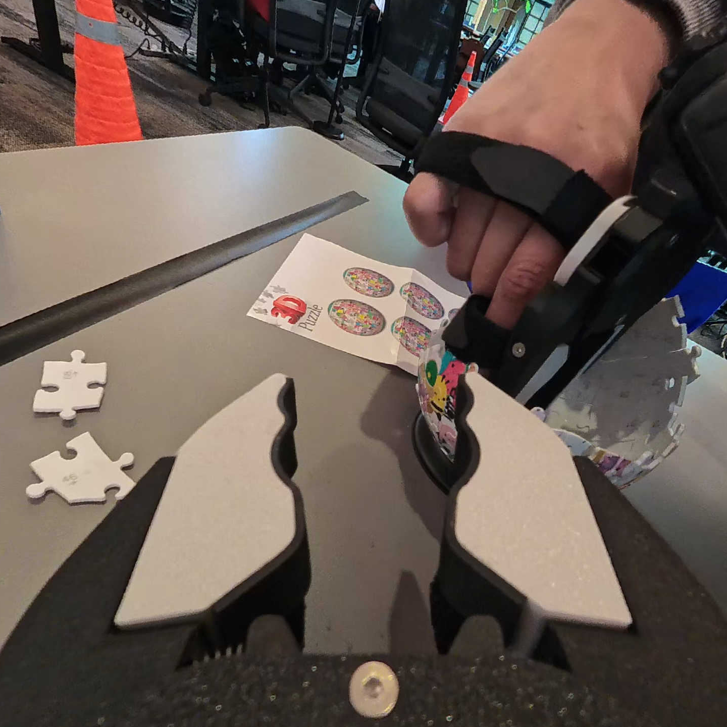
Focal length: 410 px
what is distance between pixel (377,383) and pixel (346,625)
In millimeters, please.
150 millimetres
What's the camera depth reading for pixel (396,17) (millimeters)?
1959 millimetres
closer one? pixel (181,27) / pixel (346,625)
Pixel (346,625)
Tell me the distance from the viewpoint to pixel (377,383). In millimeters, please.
271 millimetres
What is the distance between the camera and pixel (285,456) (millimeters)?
98 millimetres
